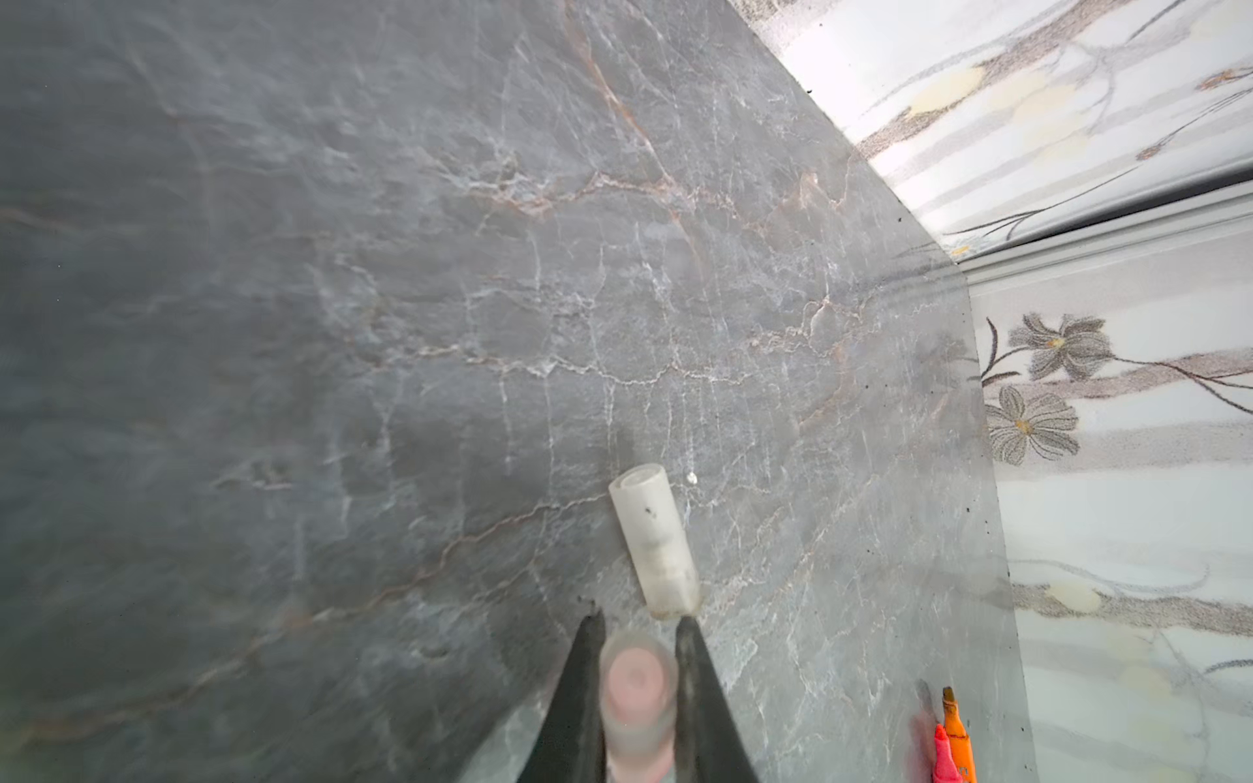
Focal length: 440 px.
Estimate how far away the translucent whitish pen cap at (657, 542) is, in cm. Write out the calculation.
Physical span ≈ 1.4 cm
Endpoints: (630, 551), (684, 534)
Span in pixels = √((684 − 630)² + (551 − 534)²) = 57 px
Distance from the camera = focal length × physical span ÷ span in pixels = 440 × 1.4 ÷ 57 = 10.8 cm
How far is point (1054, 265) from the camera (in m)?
0.58
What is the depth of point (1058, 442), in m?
0.57
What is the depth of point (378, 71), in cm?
8.7
